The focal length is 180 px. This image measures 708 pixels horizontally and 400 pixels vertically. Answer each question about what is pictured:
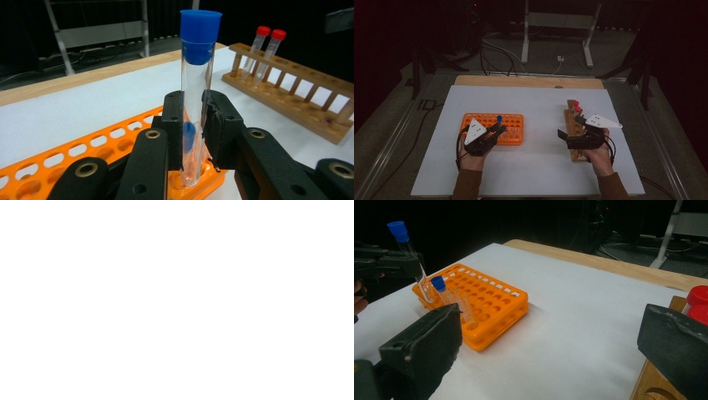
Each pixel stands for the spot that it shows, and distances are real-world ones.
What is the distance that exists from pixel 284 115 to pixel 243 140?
1.033 ft

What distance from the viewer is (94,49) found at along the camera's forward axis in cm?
202.4

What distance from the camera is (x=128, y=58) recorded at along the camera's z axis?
1904mm

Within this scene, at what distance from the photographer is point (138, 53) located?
202.7cm

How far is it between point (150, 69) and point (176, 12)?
2.174 meters

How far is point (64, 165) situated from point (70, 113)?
0.152m

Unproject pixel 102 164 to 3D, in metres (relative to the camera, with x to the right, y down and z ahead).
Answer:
(-0.025, 0.022, 0.061)

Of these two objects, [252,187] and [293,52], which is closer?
[252,187]

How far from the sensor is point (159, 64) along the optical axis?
477mm

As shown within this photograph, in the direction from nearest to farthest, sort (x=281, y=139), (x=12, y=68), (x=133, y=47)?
(x=281, y=139) → (x=12, y=68) → (x=133, y=47)

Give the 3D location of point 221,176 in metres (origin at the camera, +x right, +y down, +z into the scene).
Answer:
(0.046, 0.078, 0.187)

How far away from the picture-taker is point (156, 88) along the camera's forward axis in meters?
0.385

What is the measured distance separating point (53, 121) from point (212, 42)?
0.317 m

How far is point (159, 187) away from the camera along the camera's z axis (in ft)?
0.159

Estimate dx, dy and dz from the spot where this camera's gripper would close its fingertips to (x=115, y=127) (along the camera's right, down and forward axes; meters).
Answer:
(-0.085, 0.026, 0.108)

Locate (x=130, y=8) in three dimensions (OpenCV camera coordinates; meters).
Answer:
(-0.494, -0.980, 1.923)

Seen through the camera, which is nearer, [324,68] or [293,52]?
[324,68]

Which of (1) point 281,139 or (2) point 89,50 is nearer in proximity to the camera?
(1) point 281,139

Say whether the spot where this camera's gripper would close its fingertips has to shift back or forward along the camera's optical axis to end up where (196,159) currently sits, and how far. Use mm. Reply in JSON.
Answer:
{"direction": "back", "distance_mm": 21}

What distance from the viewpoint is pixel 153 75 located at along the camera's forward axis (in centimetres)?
42.9

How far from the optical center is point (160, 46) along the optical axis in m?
2.250

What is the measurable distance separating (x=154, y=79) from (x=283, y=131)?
0.273 meters

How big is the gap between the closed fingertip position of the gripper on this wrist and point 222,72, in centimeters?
37.0

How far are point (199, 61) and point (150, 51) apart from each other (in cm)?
213.7

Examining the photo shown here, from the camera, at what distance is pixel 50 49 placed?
179.9cm

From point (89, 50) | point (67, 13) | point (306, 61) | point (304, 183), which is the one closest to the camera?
point (304, 183)

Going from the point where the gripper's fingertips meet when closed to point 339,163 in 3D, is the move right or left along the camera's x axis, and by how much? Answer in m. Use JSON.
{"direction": "right", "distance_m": 0.043}
